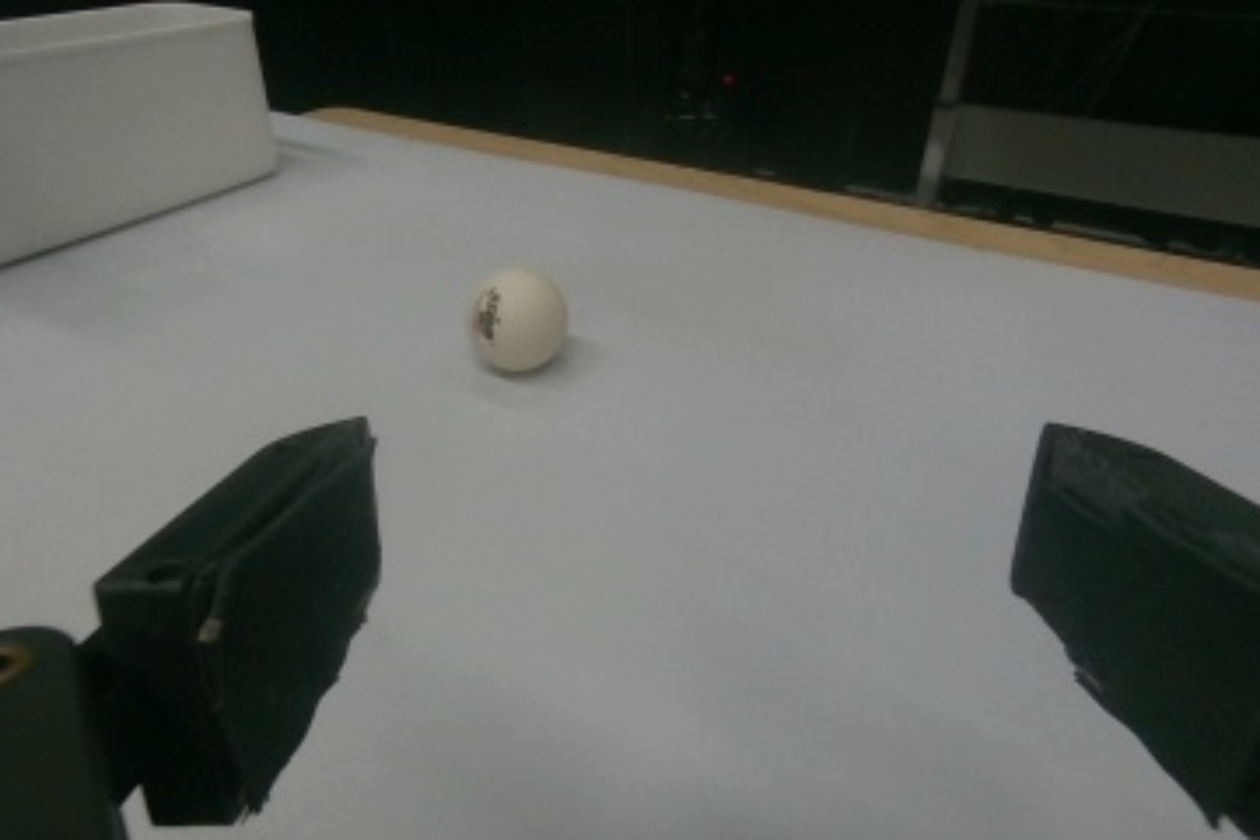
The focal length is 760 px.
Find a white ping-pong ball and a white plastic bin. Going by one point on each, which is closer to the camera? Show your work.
White ping-pong ball: pixel (519, 306), depth ≈ 28.0 cm
White plastic bin: pixel (71, 120), depth ≈ 38.2 cm
Comparison: 28.0 < 38.2
Closer to the camera: white ping-pong ball
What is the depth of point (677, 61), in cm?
183.7
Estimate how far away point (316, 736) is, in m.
0.18
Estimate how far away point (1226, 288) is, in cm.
37.9
